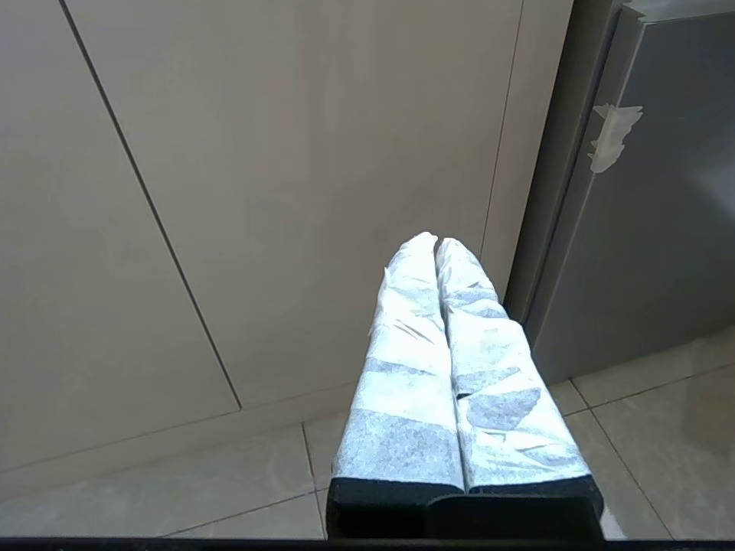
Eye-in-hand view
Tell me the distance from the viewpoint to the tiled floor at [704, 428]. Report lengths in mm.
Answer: 1033
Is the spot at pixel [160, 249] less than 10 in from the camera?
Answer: no
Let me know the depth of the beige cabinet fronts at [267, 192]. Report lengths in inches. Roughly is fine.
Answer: 24
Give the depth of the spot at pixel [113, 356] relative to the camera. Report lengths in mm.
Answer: 711
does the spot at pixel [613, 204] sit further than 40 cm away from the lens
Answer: yes
